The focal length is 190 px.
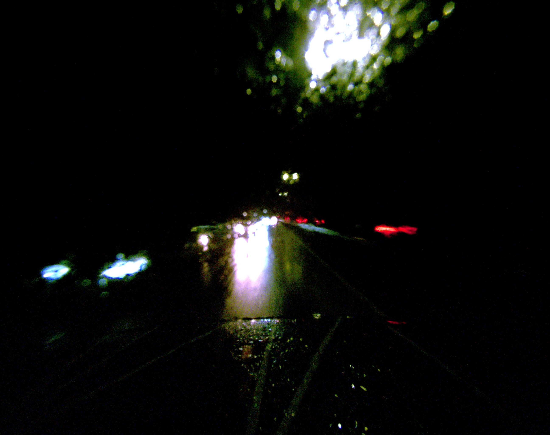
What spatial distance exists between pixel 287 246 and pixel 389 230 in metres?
5.39

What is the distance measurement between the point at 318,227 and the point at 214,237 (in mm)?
9662

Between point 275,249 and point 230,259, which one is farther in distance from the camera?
point 275,249

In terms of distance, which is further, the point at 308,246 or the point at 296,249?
the point at 308,246

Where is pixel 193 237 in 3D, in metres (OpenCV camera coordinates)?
(-2.94, 0.64, 6.90)

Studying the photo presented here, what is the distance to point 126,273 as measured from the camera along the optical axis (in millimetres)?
3783

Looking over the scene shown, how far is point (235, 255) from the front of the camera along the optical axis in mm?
8834

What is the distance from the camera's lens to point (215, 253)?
9.68 metres

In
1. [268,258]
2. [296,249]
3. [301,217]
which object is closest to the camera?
[268,258]

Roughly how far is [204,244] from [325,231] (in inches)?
285

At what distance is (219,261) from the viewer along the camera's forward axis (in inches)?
308

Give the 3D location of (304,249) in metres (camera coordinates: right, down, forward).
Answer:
(1.45, 1.51, 9.86)

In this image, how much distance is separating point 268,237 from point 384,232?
8.66 m

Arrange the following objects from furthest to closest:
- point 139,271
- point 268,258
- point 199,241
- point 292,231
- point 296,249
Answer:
point 292,231, point 296,249, point 268,258, point 199,241, point 139,271

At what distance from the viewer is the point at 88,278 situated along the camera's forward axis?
3569 millimetres

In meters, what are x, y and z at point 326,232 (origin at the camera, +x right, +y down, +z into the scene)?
(3.09, 0.79, 11.80)

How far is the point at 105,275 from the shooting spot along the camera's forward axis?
11.9ft

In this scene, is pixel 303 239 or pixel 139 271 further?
pixel 303 239

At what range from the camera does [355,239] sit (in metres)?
7.77

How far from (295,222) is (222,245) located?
71.5 ft

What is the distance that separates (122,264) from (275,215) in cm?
6503

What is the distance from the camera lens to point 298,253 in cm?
885

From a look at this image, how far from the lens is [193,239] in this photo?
678cm
